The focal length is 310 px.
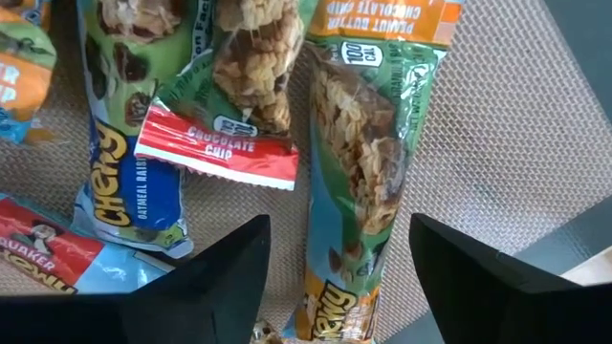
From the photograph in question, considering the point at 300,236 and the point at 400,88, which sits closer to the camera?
the point at 400,88

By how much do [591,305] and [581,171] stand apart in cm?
9.0

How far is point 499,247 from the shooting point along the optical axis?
4.86 inches

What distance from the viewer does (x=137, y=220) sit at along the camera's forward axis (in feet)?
0.297

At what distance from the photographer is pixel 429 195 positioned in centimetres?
11.3

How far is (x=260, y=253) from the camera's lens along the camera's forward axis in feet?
0.292

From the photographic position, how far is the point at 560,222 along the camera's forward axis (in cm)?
11.9

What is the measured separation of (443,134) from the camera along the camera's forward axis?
10.5cm

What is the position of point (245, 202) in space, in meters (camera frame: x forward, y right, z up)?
(0.113, -0.023, -0.010)

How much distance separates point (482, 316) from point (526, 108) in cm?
7.2

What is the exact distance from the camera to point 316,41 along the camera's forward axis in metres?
0.079

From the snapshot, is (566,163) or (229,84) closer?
(229,84)

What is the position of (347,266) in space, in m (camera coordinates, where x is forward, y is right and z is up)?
(0.097, 0.012, -0.029)

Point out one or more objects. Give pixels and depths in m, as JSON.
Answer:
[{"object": "red-and-light-blue bar", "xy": [57, 253], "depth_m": 0.095}, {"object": "green-and-blue bar", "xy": [120, 163], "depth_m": 0.081}]

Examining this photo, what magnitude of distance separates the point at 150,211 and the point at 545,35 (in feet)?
0.421

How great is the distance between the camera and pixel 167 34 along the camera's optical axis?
0.071m
